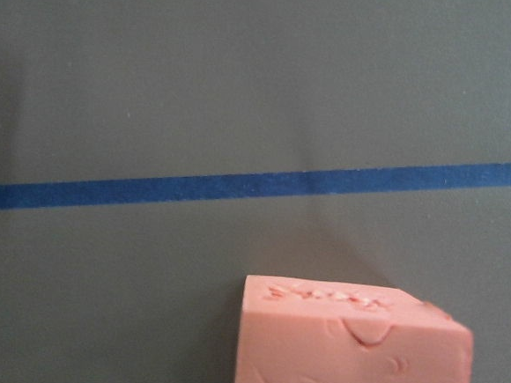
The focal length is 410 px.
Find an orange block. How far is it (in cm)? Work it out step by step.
Position in the image: (348, 336)
Edges: (239, 332), (470, 332)
Span in pixels = 470 − 239 = 231 px
Physical span ≈ 7.1 cm
Distance from the camera = focal length × physical span ÷ span in pixels = 410 × 7.1 ÷ 231 = 12.6 cm
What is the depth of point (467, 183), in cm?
17.4
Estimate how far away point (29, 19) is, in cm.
16.6
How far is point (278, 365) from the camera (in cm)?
11.3
